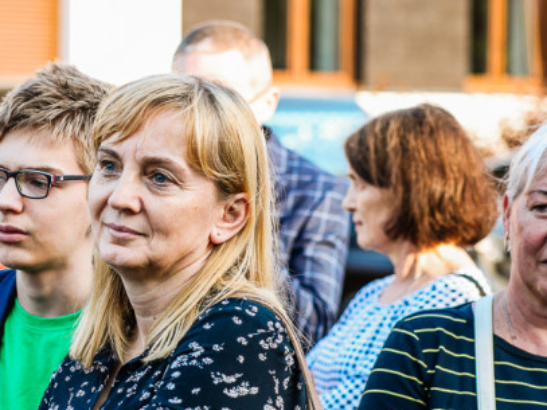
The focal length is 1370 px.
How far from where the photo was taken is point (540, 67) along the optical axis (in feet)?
70.1

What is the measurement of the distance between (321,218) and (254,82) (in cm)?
75

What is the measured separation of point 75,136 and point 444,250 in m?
1.46

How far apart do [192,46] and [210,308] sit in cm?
288

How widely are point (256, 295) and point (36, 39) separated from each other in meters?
14.1

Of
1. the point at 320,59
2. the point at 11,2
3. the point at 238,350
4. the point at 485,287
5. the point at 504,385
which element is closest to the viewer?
the point at 238,350

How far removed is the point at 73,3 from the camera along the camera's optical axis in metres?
15.9

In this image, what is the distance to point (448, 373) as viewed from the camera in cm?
316

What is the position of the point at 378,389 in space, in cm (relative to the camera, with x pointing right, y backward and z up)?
(24, -317, -42)

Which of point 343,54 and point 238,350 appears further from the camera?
point 343,54

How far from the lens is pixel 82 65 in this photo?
15.7 m

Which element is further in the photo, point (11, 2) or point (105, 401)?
point (11, 2)

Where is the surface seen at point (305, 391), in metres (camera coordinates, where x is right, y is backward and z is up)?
(0.06, -2.45, -0.33)

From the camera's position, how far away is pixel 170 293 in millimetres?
2554

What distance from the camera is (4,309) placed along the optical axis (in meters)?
3.20

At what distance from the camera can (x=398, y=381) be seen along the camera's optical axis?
10.3 feet

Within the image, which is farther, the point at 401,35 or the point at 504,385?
the point at 401,35

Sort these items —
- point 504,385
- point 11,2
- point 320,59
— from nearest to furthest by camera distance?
point 504,385, point 11,2, point 320,59

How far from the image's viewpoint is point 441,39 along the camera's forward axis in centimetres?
1962

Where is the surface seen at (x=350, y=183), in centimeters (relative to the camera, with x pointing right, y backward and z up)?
(27, -488, 7)

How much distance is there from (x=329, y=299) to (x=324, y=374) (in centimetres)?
75

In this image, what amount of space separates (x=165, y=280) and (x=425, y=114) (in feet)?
6.48

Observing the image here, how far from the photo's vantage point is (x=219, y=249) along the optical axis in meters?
2.62
